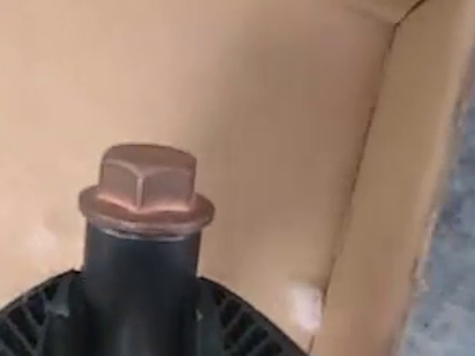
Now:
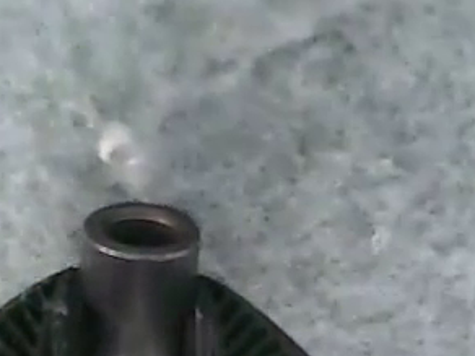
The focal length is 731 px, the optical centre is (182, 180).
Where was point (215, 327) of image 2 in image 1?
on the gripper
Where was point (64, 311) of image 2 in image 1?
on the gripper
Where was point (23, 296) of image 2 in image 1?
on the gripper
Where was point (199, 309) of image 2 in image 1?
on the gripper
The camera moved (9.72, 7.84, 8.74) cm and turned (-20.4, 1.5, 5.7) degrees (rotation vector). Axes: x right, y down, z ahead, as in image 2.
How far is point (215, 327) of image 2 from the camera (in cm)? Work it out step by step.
Match in image 1: it moves with the camera, so can't triangulate
Depth by eye ~ 11.1 cm
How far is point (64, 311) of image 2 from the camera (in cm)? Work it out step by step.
Match in image 1: it moves with the camera, so can't triangulate
Depth by eye ~ 11.1 cm
